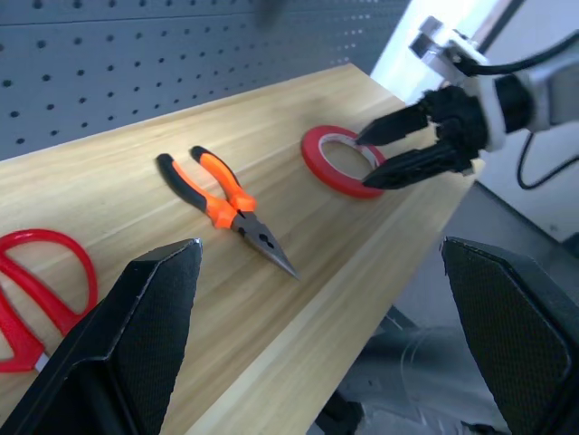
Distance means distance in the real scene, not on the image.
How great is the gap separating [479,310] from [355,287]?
0.23 meters

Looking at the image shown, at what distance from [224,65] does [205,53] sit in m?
0.04

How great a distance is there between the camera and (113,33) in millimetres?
262

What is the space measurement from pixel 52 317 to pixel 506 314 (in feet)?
0.76

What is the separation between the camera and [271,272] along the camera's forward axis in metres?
0.29

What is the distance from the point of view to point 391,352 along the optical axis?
40.4 centimetres

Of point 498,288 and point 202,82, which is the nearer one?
point 498,288

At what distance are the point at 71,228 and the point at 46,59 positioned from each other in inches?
4.62

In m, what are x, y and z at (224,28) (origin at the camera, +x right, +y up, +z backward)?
(-0.059, 0.193, -0.345)

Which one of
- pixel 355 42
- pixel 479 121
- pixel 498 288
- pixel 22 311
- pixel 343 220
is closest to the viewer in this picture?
pixel 498 288

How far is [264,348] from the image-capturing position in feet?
0.82

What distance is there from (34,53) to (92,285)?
0.16 meters

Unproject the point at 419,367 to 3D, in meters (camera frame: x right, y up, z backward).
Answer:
(0.140, -0.149, -0.367)

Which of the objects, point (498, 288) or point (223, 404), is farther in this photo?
point (223, 404)

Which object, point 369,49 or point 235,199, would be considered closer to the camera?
point 235,199

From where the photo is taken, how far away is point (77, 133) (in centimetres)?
29.8

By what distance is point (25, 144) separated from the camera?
0.884ft

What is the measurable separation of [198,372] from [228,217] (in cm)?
12.3

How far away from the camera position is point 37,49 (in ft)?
0.76

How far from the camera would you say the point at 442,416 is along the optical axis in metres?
0.35

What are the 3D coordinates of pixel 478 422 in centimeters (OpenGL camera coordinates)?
(17.8, -18.2, -32.2)

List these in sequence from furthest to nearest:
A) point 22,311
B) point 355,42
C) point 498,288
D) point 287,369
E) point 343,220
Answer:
point 355,42
point 343,220
point 287,369
point 22,311
point 498,288

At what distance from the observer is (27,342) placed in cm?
19.7
